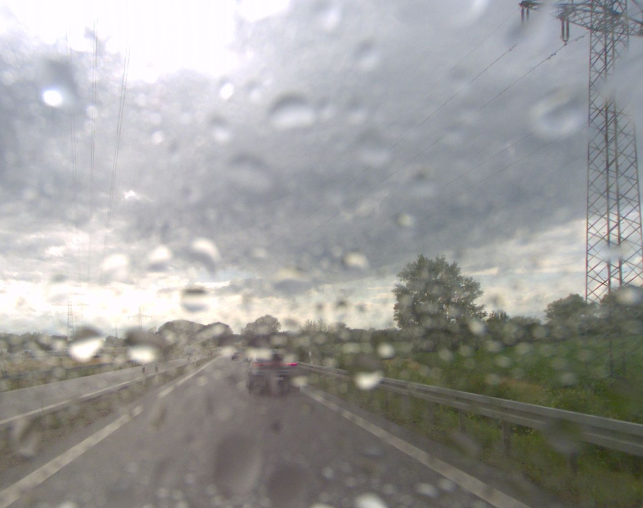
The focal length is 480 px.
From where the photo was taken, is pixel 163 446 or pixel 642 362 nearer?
pixel 163 446

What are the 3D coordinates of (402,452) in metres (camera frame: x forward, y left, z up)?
(6.95, -1.14, -2.87)

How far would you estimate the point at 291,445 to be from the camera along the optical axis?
278 inches

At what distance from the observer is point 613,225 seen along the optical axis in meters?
37.5

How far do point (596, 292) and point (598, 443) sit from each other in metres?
34.2

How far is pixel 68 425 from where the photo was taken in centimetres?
920

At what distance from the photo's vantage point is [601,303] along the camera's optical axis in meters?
35.1

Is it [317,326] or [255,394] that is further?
[317,326]

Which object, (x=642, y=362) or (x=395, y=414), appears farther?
(x=395, y=414)

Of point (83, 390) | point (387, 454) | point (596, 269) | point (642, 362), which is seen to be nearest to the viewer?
point (387, 454)

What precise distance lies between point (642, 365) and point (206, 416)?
7.96 m

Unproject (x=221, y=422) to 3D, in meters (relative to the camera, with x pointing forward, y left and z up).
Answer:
(9.17, 2.06, -3.37)

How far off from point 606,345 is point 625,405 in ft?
103

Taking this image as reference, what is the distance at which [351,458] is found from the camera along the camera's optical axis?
647 centimetres

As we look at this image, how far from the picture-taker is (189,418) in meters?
9.79

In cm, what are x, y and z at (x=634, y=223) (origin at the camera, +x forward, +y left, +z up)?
(3525, -1903, 137)

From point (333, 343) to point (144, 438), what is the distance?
3312 centimetres

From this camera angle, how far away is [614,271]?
37073mm

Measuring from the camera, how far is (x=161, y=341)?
21512 millimetres

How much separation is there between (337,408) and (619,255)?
103ft

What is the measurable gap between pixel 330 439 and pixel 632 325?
3199 centimetres

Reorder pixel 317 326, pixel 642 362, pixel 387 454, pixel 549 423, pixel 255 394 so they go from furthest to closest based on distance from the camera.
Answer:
1. pixel 317 326
2. pixel 255 394
3. pixel 642 362
4. pixel 387 454
5. pixel 549 423

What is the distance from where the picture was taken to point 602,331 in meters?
34.6
